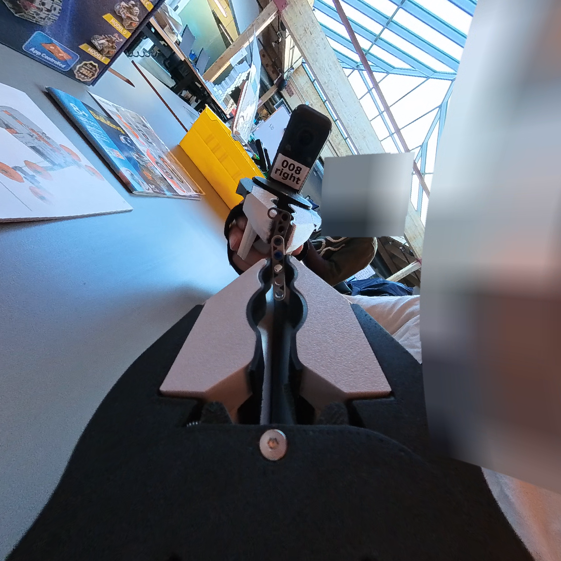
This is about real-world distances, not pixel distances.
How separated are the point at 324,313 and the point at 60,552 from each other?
80mm

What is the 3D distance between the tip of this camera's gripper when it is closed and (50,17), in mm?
336

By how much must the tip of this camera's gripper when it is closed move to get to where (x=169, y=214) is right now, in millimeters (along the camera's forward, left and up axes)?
(154, 143, 72)

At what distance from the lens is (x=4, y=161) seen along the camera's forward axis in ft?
0.505

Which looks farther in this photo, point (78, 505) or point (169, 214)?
point (169, 214)

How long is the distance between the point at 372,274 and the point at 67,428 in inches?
159.43

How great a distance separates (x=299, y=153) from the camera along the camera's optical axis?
25.9cm

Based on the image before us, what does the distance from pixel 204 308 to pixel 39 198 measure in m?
0.163

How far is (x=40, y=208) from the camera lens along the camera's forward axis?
155 mm

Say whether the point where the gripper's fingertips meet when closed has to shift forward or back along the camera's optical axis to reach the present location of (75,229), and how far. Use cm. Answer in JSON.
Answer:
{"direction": "forward", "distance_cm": 1.9}

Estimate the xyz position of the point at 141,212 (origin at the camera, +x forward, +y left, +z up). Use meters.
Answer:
(0.255, 0.151, 0.073)

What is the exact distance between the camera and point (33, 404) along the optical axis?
0.335ft

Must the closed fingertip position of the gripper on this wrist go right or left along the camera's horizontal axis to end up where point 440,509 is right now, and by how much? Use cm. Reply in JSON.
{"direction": "right", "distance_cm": 2.9}

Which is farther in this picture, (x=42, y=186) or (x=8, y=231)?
(x=42, y=186)

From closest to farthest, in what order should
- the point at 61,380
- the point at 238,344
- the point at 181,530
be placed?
the point at 181,530, the point at 238,344, the point at 61,380

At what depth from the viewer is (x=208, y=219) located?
41.3cm

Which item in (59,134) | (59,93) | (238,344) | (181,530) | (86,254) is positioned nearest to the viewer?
(181,530)

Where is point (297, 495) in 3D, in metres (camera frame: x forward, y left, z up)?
(0.043, -0.003, -0.039)

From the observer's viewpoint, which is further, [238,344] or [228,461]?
[238,344]

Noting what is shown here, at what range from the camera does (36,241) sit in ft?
0.470

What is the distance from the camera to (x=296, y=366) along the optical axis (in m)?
0.072

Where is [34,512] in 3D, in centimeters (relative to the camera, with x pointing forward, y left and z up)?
(8.6, 9.0, -8.5)

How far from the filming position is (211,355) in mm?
75

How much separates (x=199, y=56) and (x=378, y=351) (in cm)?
577.5

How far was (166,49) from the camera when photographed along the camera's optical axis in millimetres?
2289

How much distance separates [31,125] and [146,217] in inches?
4.12

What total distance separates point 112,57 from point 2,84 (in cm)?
17.4
